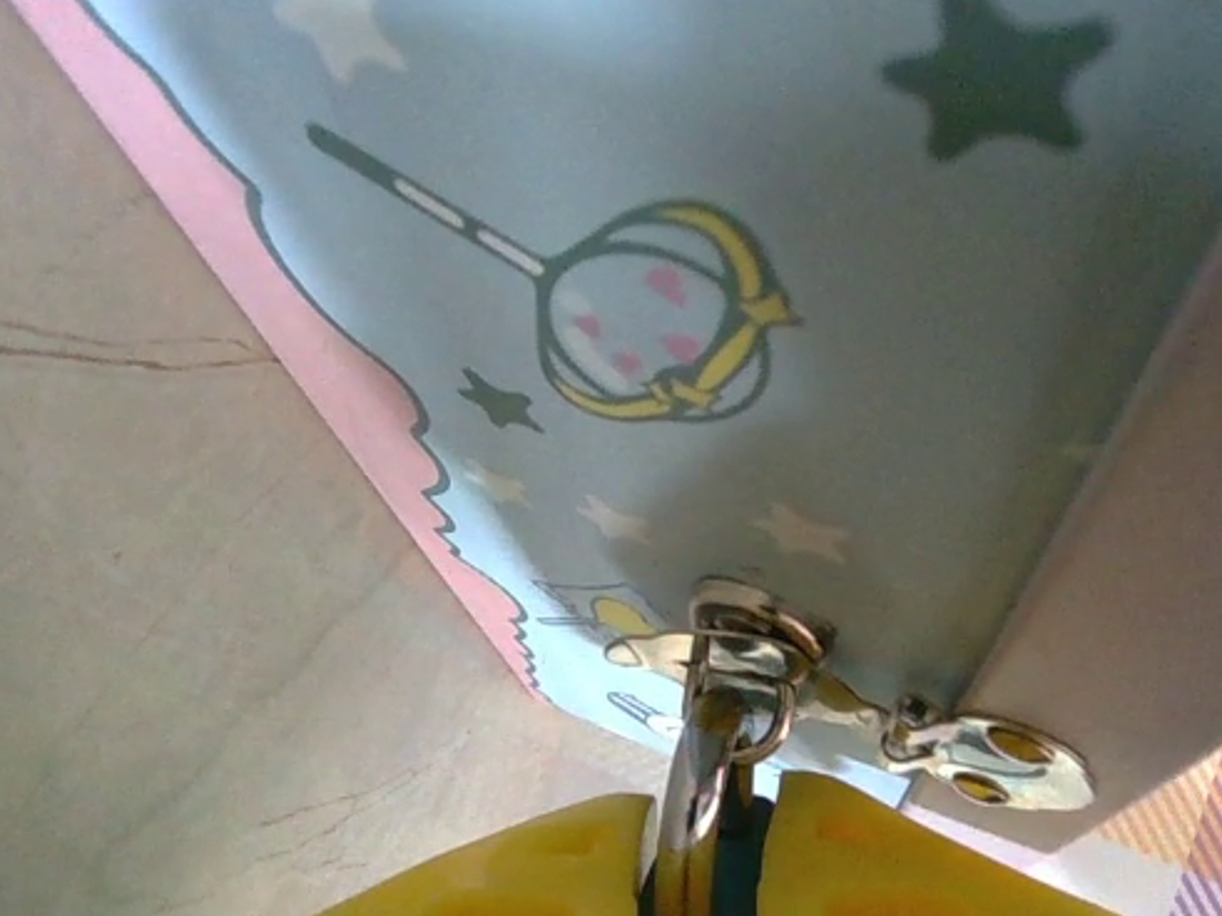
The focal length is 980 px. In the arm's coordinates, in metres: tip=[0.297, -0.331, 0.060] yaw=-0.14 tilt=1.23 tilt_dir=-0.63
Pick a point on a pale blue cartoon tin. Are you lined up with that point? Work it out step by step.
Pale blue cartoon tin: pixel (775, 242)
Spot straight below the gripper: (327, 690)
Offset right in the image: about 0.008 m
Offset up in the image: about 0.066 m
Image right, in the arm's axes = (cos(yaw), sin(yaw)) = (cos(-0.14), sin(-0.14)) = (0.990, -0.140)
Image up, in the arm's axes = (-sin(yaw), cos(yaw)) = (0.140, 0.990)
Move = offset right * image right + offset up * image up = 0.008 * (0.990, -0.140) + 0.066 * (0.140, 0.990) = (0.017, 0.064) m
Target = tip + move = (0.297, -0.331) + (0.017, 0.064) = (0.314, -0.267) m
Length of the move = sqrt(0.017^2 + 0.064^2) = 0.066 m
Lined up (within 0.02 m)? 0.066 >= 0.02, so no
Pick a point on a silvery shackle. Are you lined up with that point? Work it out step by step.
Silvery shackle: pixel (695, 827)
Spot straight below the gripper: (327, 690)
Offset right in the image: about -0.005 m (measured in the arm's xy plane; from this camera angle, the point appears right of the landing spot)
Offset up in the image: about 0.019 m (measured in the arm's xy plane; from this camera angle, the point appears below the landing spot)
Image right, in the arm's axes = (cos(yaw), sin(yaw)) = (cos(-0.14), sin(-0.14)) = (0.990, -0.140)
Image up, in the arm's axes = (-sin(yaw), cos(yaw)) = (0.140, 0.990)
Move = offset right * image right + offset up * image up = -0.005 * (0.990, -0.140) + 0.019 * (0.140, 0.990) = (-0.002, 0.020) m
Target = tip + move = (0.297, -0.331) + (-0.002, 0.020) = (0.295, -0.311) m
Length of the move = sqrt((-0.002)^2 + 0.020^2) = 0.02010 m
Lined up (within 0.02 m)? 0.02010 >= 0.02, so no
